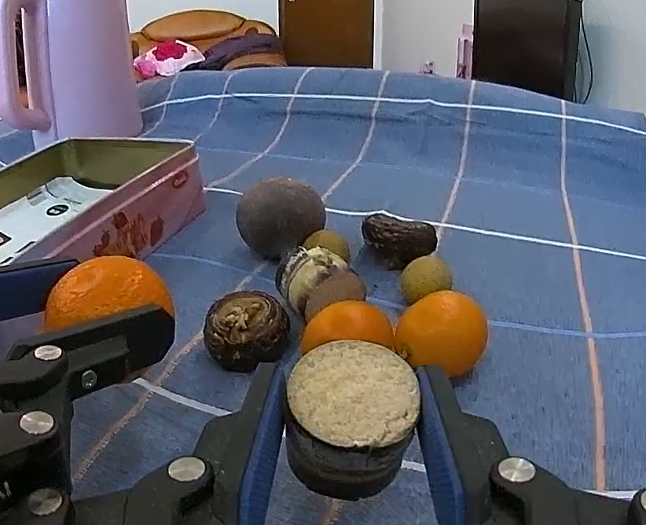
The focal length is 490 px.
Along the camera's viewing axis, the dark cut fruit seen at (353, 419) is 10.6 centimetres out.
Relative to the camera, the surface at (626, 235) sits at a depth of 29.0 centimetres.
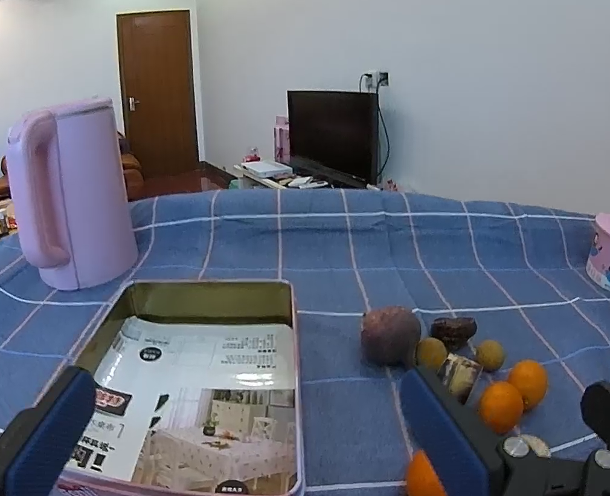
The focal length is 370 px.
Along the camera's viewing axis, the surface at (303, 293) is 38.3 centimetres out.
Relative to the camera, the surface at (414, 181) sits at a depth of 167.6 centimetres.
